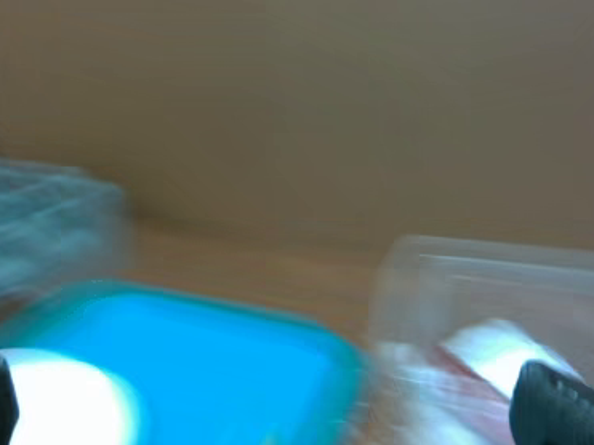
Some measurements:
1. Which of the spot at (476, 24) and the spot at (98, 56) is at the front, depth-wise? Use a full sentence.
In the depth comparison of the spot at (476, 24) and the spot at (98, 56), the closer one is the spot at (476, 24).
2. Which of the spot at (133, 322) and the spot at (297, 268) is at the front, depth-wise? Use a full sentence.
In the depth comparison of the spot at (133, 322) and the spot at (297, 268), the closer one is the spot at (133, 322).
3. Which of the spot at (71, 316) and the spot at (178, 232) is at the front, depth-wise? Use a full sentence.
In the depth comparison of the spot at (71, 316) and the spot at (178, 232), the closer one is the spot at (71, 316).
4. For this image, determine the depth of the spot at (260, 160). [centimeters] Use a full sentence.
The spot at (260, 160) is at a depth of 72.0 cm.
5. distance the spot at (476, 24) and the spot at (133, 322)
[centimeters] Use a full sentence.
distance from the spot at (476, 24) to the spot at (133, 322) is roughly 48.7 cm
